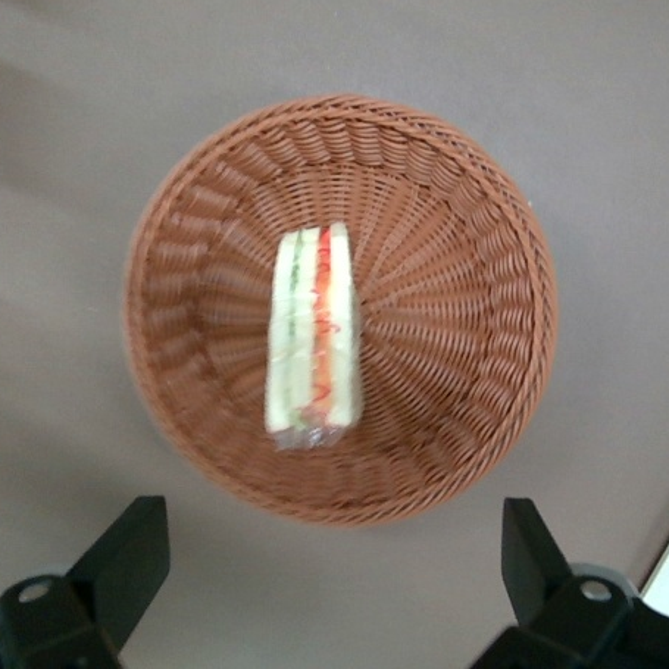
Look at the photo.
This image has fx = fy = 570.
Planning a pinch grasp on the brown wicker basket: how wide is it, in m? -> 0.288 m
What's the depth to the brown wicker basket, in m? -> 0.418 m
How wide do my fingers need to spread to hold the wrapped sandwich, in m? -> 0.052 m
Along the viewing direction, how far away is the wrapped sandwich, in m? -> 0.328 m
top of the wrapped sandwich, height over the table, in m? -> 0.128 m
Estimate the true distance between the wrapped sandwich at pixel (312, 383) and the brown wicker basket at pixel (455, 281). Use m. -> 0.145 m
